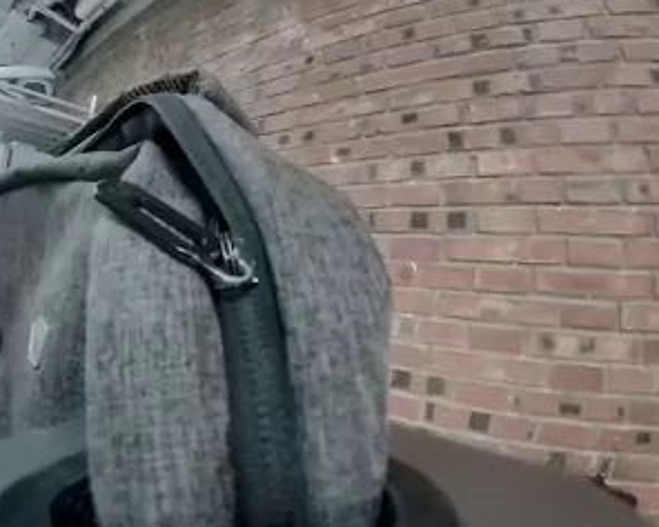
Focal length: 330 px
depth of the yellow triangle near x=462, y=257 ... no yellow triangle in this image
backpack pixel ... x=234, y=359
distance from camera to the spot at x=208, y=445 ... 6 centimeters
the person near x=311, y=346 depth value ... no person visible
the spot at x=421, y=305 distance to camera ... 77 centimeters
